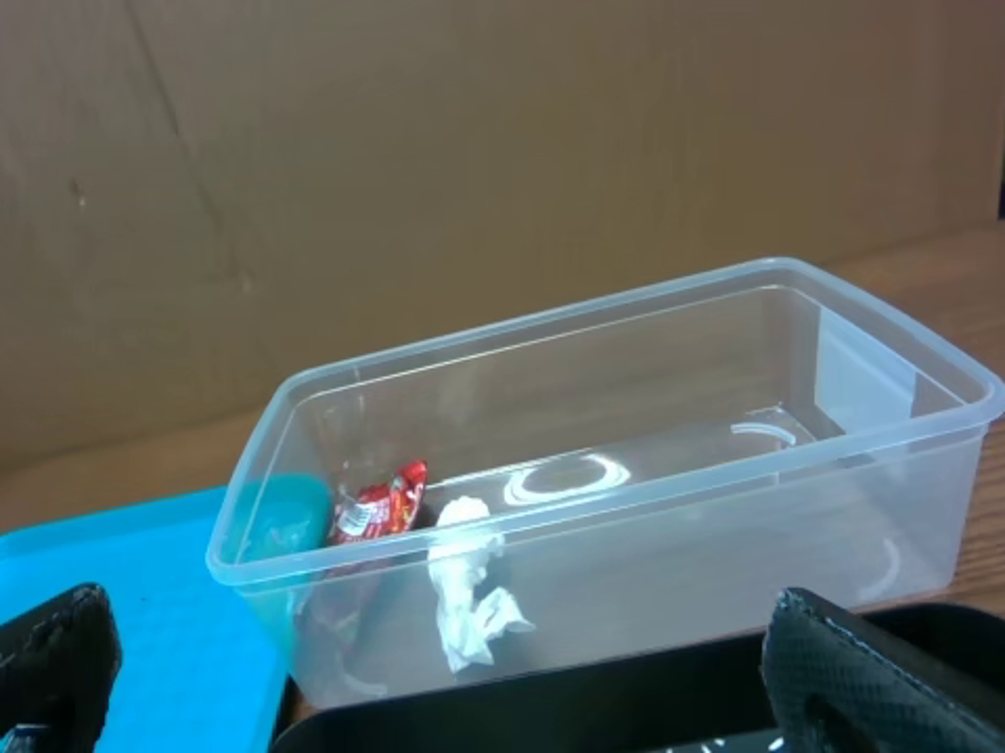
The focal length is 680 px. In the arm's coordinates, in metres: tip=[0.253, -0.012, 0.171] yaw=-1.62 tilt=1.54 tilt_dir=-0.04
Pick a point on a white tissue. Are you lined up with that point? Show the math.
White tissue: at (474, 624)
Going straight down, the gripper lands: below the image
Offset right in the image ≈ -0.024 m
Offset up in the image ≈ 0.141 m
Image right, in the arm's axes = (cos(yaw), sin(yaw)) = (cos(-1.62), sin(-1.62)) = (-0.049, -0.999)
Image up, in the arm's axes = (-sin(yaw), cos(yaw)) = (0.999, -0.049)
Move = offset right × image right + offset up × image up = -0.024 × (-0.049, -0.999) + 0.141 × (0.999, -0.049) = (0.142, 0.017) m
Target = tip + move = (0.253, -0.012) + (0.142, 0.017) = (0.395, 0.005) m
Length of the move = √(0.142² + 0.017²) = 0.143 m
Lined up (within 0.02 m)? 0.143 ≥ 0.02, so no
